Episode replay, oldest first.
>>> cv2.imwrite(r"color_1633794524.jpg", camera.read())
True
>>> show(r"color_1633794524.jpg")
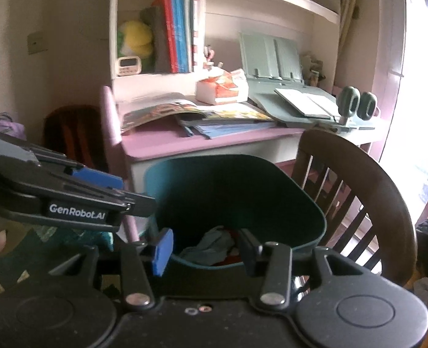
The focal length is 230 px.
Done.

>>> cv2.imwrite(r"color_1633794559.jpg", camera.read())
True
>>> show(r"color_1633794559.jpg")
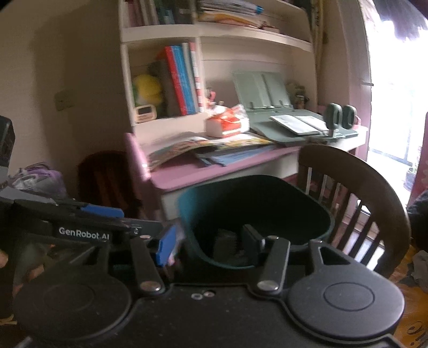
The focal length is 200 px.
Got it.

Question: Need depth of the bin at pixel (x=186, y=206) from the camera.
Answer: 0.370 meters.

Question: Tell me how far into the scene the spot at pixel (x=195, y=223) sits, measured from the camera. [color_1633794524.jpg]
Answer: 0.433 meters.

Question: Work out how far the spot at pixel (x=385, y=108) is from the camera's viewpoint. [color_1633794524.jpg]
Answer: 0.943 meters.

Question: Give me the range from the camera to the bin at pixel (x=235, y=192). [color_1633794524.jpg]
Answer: 0.430 meters.

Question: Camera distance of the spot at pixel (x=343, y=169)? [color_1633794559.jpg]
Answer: 0.402 meters.

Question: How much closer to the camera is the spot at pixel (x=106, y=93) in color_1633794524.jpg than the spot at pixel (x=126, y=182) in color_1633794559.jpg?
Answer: 0.310 meters.

